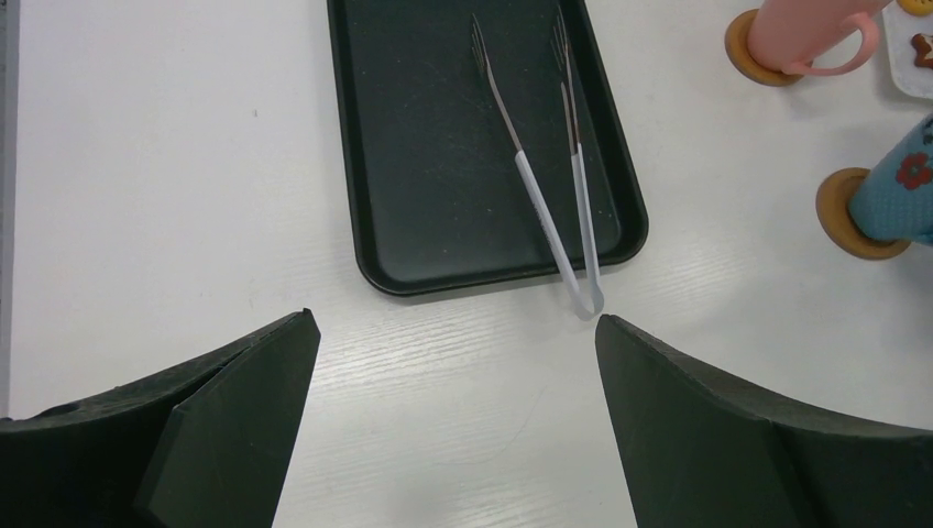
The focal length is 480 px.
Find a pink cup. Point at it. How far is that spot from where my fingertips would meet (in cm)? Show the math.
Where the fingertips would meet: at (457, 322), depth ≈ 14.9 cm
Pink cup: at (798, 26), depth ≈ 41.4 cm
Forward = object depth − fingertip depth = 41.4 − 14.9 = 26.5 cm
Right of the fingertips ≈ 29.0 cm
Down from the fingertips ≈ -22.9 cm
Distance = √(forward² + right² + down²) = √(26.5² + 29.0² + (-22.9)²) = 45.5 cm
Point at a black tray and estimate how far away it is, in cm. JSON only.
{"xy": [448, 233], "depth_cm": 40.1}
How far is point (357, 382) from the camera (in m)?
0.364
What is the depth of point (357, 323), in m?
0.376
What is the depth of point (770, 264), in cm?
41.7
